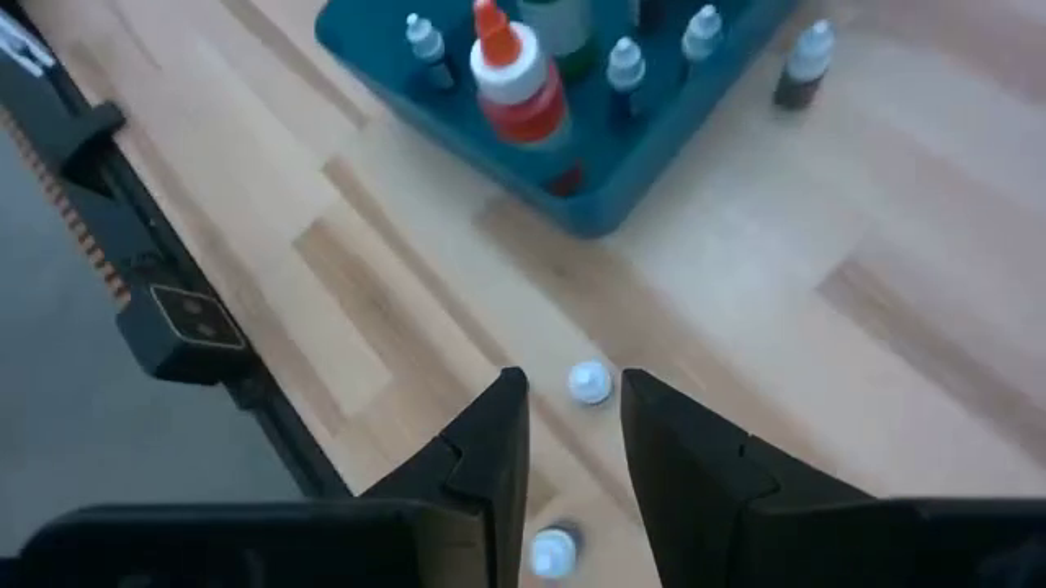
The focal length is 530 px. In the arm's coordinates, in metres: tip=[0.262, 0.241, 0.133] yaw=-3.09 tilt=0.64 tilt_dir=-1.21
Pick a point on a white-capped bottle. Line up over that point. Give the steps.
White-capped bottle: pixel (590, 384)
Spot straight below the gripper: (617, 412)
Gap right in the picture ≈ -0.007 m
Gap up in the picture ≈ 0.010 m
Picture right, in the arm's axes = (cos(yaw), sin(yaw)) = (cos(-3.09), sin(-3.09)) = (-0.999, -0.052)
Picture up, in the arm's axes = (-sin(yaw), cos(yaw)) = (0.052, -0.999)
Move = gap right × picture right + gap up × picture up = -0.007 × (-0.999, -0.052) + 0.010 × (0.052, -0.999) = (0.008, -0.010) m
New position = tip + move = (0.262, 0.241) + (0.008, -0.010) = (0.270, 0.231) m
Distance to move = √(0.008² + (-0.010)²) = 0.013 m
Lined up already (within 0.02 m)? 0.013 < 0.02, so yes
